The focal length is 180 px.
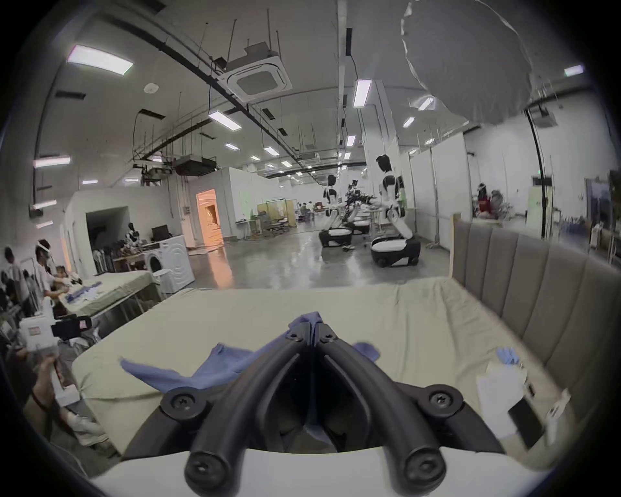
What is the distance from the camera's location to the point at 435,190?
8.587 ft

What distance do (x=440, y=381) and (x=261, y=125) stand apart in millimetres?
6343

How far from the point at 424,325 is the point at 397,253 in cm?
185.2

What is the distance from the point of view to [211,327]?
743 mm

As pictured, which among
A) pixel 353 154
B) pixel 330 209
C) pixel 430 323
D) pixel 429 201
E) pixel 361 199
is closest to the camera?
pixel 430 323

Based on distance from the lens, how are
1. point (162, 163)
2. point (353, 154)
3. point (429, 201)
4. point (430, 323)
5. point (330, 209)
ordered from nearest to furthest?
point (430, 323) < point (429, 201) < point (330, 209) < point (162, 163) < point (353, 154)

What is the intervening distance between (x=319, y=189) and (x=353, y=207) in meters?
3.40

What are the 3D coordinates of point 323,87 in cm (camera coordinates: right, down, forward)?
(47.5, -569.5, 485.2)

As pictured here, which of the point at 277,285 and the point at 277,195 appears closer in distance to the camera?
the point at 277,285

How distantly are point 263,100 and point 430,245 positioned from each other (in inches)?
280.78

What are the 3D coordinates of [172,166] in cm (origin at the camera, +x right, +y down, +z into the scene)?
(-523.4, -312.8, 524.5)

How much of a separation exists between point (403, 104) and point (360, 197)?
21.916 ft

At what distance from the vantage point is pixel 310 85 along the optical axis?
4715 millimetres

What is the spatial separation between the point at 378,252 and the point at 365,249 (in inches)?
45.03

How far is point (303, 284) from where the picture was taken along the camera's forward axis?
2350mm

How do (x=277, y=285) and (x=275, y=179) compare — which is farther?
(x=275, y=179)

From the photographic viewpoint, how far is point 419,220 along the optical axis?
11.732ft

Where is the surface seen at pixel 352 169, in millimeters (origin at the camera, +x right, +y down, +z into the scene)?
(1943, -3687, 7899)

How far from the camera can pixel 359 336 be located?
60.7cm

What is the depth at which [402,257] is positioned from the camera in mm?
2256

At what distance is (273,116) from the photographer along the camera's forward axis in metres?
6.45

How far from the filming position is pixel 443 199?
2.44m

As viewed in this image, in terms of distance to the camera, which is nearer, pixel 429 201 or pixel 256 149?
pixel 429 201
